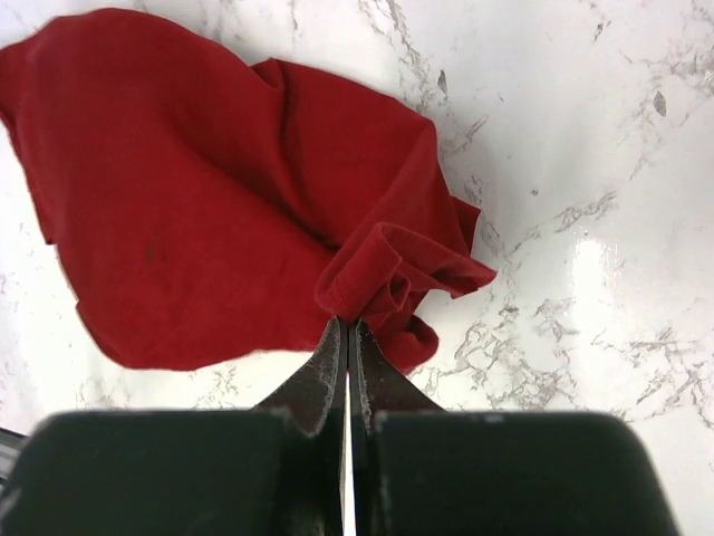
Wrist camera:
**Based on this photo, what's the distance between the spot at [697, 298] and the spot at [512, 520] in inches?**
About 11.7 in

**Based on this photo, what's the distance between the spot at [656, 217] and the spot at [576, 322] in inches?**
About 3.1 in

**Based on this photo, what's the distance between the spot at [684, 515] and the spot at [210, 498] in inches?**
About 14.4 in

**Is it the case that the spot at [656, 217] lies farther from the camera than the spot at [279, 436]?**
Yes

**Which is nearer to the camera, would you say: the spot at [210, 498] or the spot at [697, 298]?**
The spot at [210, 498]

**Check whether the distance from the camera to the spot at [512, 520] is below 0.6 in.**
No

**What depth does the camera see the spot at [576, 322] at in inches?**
About 11.2 in

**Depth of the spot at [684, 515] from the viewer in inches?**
About 11.0 in

